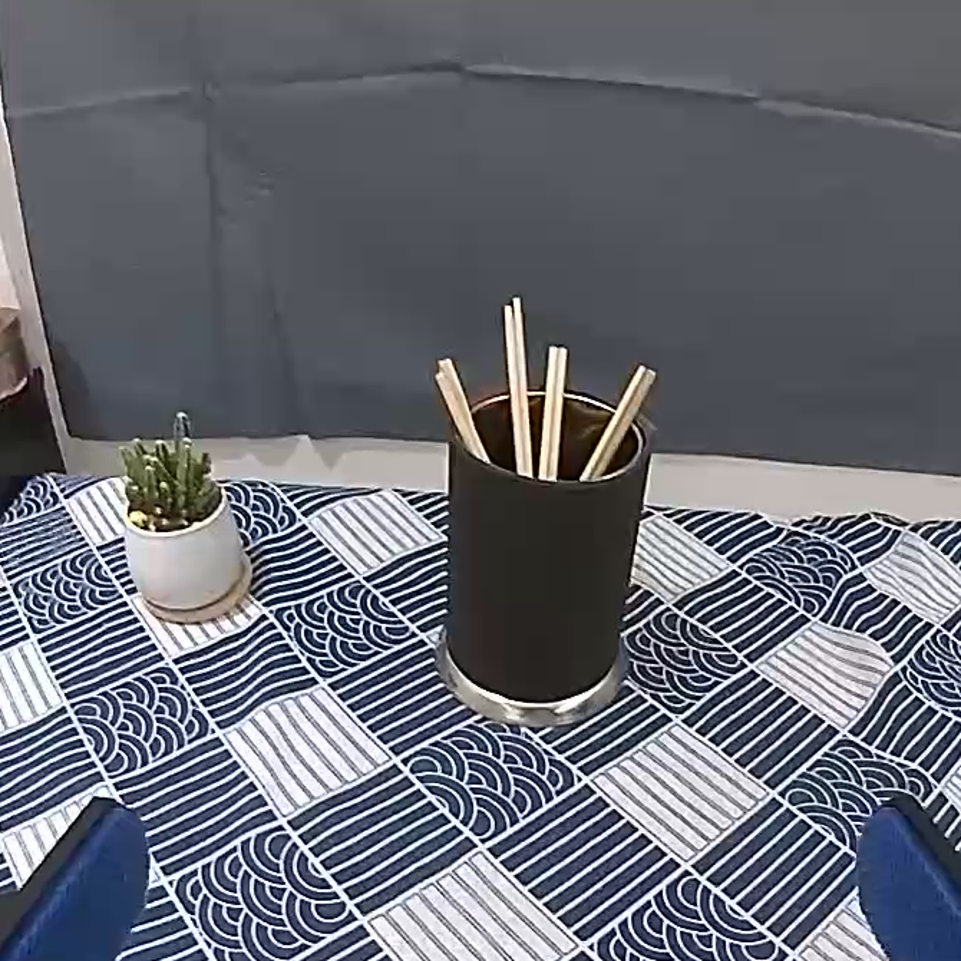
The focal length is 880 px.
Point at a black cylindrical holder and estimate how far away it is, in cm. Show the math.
Location: (547, 565)
Endpoints: (448, 551), (630, 575)
Apparent size = √((630 − 448)² + (575 − 551)²) = 184 px
Real size ≈ 9.8 cm
Depth = focal length × real size / apparent size = 880 × 9.8 / 184 = 46.9 cm
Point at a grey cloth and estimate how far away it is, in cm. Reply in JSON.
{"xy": [644, 114], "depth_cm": 55.1}
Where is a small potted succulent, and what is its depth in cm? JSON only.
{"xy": [181, 522], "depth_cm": 52.9}
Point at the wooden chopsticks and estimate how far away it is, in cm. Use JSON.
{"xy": [554, 419], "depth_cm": 48.5}
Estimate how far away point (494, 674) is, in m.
0.49
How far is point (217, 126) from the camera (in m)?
0.57
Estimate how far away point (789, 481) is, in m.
0.73
